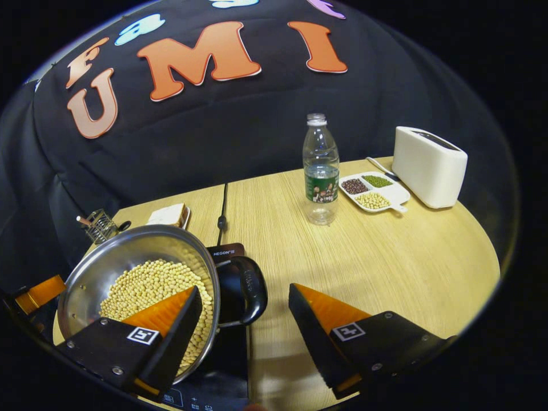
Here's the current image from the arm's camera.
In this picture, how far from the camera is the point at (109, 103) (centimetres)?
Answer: Approximately 33.3 cm.
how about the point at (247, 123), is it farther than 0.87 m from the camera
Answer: Nope.
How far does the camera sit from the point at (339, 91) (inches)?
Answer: 19.3 in.
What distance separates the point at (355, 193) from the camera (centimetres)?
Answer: Roughly 38.5 cm from the viewpoint.
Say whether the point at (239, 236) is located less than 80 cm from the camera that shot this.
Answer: Yep.
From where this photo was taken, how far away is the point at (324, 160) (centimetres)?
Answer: Depth: 26.7 cm.
